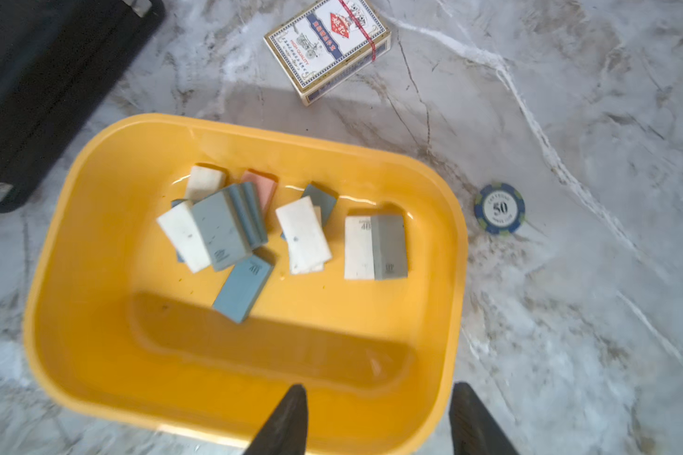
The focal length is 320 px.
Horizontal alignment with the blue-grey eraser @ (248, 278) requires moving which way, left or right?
left
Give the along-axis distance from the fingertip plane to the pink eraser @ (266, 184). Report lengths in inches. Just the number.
6.4
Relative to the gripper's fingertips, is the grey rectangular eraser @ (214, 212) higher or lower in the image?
higher
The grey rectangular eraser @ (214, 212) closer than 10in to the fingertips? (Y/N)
Y
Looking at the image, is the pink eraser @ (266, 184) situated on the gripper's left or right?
left
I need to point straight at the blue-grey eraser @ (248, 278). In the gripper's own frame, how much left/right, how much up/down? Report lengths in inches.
3.8 left, 1.9 down
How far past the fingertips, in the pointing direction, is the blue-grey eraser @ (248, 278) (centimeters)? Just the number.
12.4
